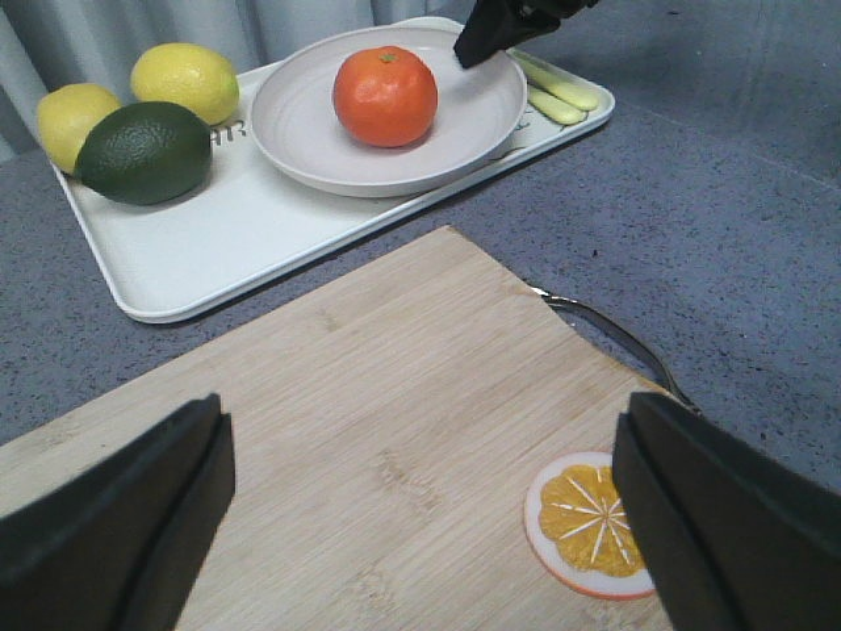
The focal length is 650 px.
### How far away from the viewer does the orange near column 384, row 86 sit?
17.0 inches.

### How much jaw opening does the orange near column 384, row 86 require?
2.8 inches.

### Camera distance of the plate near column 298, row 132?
19.9 inches.

